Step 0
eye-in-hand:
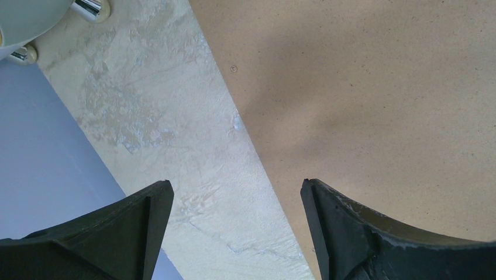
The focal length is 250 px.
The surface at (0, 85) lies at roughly 26 centimetres from the camera.
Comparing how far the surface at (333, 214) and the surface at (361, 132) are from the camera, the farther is the surface at (361, 132).
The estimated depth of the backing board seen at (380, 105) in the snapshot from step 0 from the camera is 17 centimetres.
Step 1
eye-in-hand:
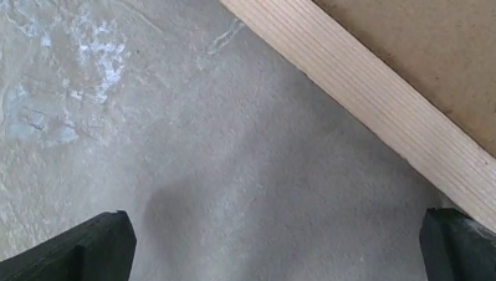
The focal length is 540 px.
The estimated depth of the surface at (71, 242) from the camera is 12 centimetres.
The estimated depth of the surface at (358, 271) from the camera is 15 centimetres.
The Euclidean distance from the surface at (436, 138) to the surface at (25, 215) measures 13 centimetres.
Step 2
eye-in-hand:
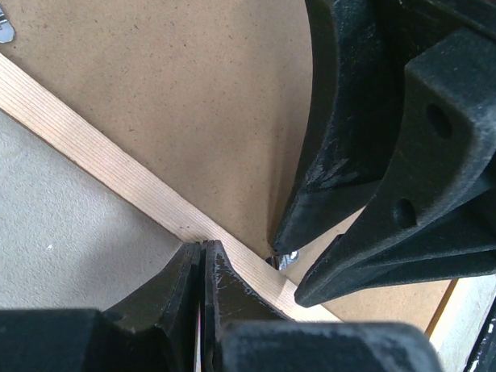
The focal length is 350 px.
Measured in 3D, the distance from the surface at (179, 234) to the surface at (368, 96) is 9 centimetres.
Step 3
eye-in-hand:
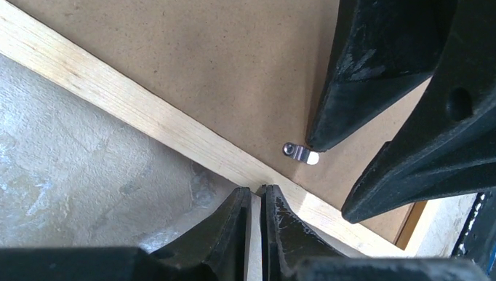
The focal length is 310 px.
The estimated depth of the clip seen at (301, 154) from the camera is 17 centimetres.
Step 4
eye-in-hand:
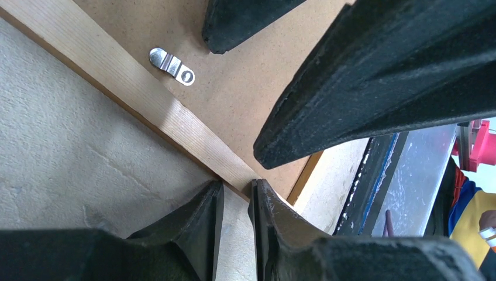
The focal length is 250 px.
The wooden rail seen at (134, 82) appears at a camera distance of 9 centimetres.
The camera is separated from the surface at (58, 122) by 9 centimetres.
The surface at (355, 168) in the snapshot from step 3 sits 19 centimetres from the camera.
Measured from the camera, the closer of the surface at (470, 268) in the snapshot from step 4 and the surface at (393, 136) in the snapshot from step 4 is the surface at (470, 268) in the snapshot from step 4.
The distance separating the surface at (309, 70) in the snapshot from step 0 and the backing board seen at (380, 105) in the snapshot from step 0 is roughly 5 centimetres.
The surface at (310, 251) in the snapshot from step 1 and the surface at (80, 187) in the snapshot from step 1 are 7 centimetres apart.
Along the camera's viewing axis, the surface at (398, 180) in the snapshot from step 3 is 11 centimetres out.
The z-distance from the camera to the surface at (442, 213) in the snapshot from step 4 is 85 centimetres.
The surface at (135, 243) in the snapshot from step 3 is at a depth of 15 centimetres.
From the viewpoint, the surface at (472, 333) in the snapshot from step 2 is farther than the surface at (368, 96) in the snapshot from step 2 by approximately 18 centimetres.
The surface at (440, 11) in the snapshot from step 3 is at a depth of 12 centimetres.
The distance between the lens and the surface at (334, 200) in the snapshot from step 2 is 16 centimetres.
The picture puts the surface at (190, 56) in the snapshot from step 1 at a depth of 15 centimetres.
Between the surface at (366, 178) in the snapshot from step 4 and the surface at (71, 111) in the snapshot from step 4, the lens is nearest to the surface at (71, 111) in the snapshot from step 4.
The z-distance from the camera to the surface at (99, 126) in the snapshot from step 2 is 13 centimetres.
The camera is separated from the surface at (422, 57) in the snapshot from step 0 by 15 centimetres.
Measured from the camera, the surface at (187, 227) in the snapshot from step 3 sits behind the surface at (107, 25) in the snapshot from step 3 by 3 centimetres.
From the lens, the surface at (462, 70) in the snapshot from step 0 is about 15 centimetres away.
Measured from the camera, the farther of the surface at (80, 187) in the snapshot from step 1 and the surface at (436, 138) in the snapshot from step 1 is the surface at (80, 187) in the snapshot from step 1.
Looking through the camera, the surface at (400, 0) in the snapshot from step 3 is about 11 centimetres away.
